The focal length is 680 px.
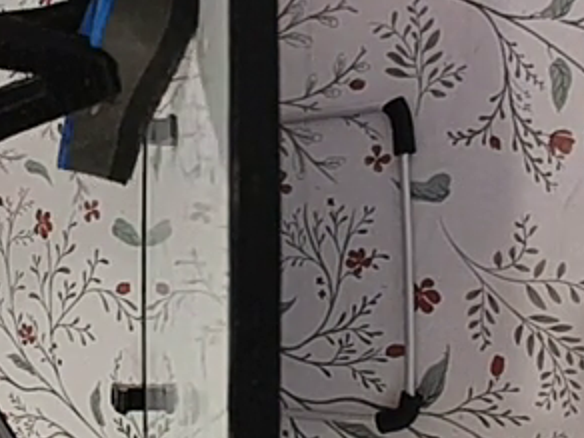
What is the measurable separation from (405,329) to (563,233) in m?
0.085

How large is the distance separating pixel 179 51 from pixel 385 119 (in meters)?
0.191

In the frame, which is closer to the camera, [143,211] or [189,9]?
[189,9]

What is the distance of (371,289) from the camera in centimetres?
32.4

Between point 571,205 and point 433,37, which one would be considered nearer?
point 571,205

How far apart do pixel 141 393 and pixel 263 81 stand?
34.0cm

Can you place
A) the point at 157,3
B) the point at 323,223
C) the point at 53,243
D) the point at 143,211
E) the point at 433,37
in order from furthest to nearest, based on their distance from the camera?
the point at 53,243 > the point at 143,211 > the point at 323,223 > the point at 433,37 > the point at 157,3

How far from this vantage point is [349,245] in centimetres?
33.0

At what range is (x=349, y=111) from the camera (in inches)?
13.08

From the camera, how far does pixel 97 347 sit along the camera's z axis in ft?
1.323

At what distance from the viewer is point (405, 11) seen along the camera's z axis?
1.048ft

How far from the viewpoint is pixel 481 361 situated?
298mm

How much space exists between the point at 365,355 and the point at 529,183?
0.111 meters

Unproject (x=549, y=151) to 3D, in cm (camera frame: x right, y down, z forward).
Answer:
(11.4, -2.8, 28.6)

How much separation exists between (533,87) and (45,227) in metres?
0.311

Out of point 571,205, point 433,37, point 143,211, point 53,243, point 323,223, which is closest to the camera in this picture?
point 571,205

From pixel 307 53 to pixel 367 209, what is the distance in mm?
87

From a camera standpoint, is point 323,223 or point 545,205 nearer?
point 545,205

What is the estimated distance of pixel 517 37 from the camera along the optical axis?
11.57 inches

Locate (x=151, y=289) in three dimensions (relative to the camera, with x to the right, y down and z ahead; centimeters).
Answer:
(-7.9, 4.0, 38.1)

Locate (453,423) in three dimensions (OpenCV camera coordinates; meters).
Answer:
(0.075, 0.095, 0.302)

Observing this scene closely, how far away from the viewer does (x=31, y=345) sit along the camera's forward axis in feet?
1.416

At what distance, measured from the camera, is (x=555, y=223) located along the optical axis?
0.933 feet
